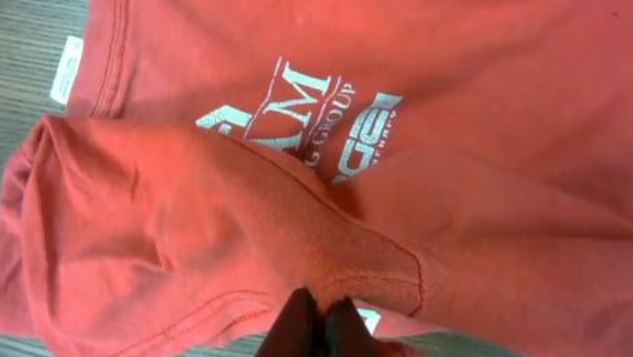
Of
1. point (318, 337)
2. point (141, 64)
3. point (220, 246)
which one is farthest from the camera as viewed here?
point (141, 64)

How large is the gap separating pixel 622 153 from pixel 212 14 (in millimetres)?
205

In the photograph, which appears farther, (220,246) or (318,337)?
(220,246)

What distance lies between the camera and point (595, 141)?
0.671ft

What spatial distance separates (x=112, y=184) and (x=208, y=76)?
0.067 m

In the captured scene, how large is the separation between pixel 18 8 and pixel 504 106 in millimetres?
247

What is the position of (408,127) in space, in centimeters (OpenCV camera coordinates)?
(4.4, -2.4, 21.1)

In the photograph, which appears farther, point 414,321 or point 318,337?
point 414,321

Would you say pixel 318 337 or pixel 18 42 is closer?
pixel 318 337

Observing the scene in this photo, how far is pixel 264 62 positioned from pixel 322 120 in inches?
1.55

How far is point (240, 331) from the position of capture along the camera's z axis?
0.215 meters

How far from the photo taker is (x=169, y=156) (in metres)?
0.199

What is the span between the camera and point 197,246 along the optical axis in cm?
19.8

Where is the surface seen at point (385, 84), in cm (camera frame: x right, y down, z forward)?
(3.3, -4.5, 21.0)

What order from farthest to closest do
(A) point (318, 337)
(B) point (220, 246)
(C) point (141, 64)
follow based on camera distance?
1. (C) point (141, 64)
2. (B) point (220, 246)
3. (A) point (318, 337)

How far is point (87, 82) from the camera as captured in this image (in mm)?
218

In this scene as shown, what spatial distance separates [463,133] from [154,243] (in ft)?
0.499

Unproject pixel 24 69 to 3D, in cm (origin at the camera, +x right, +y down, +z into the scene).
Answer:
(-15.0, -5.6, 22.6)

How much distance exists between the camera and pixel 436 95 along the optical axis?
20.9 cm

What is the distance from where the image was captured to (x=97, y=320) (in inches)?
8.19

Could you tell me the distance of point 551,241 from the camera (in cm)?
20.2

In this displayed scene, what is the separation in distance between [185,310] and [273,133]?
91 mm

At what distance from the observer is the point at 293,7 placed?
0.209 m
